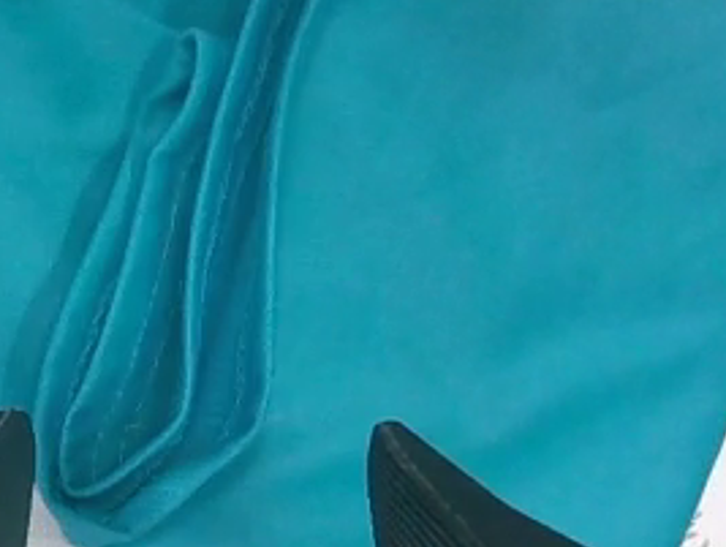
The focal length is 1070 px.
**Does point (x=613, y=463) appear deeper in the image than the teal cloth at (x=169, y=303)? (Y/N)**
Y

